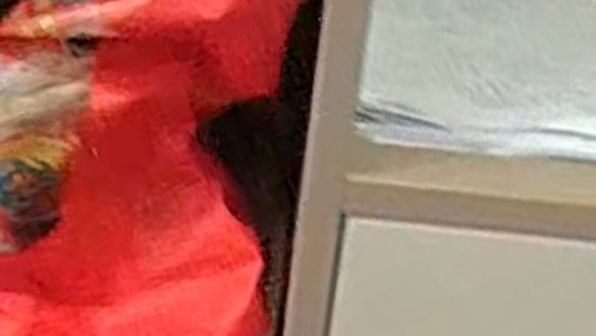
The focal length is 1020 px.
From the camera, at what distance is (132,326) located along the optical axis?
49.5 centimetres

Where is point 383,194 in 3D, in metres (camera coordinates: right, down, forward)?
(0.038, 0.012, 0.453)

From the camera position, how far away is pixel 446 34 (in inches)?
24.61

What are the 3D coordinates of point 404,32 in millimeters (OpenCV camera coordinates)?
(63, -80, 604)

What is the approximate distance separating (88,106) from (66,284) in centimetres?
9.1

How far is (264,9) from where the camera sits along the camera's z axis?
1.403ft

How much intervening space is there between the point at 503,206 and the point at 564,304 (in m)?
0.063

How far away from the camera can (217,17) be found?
42.5 centimetres

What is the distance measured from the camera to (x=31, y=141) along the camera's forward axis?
0.442 meters

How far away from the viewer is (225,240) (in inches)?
19.81

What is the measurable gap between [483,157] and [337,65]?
0.097 meters

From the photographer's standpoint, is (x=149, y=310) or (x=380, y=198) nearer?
(x=380, y=198)

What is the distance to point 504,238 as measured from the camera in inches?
18.27

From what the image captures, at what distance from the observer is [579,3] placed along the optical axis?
70.9 cm

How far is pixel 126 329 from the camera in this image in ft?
1.623

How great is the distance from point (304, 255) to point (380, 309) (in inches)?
1.89

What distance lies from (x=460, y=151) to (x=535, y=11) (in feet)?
0.833

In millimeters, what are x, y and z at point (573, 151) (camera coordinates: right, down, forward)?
(133, -8, 485)

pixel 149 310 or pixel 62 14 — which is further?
pixel 149 310
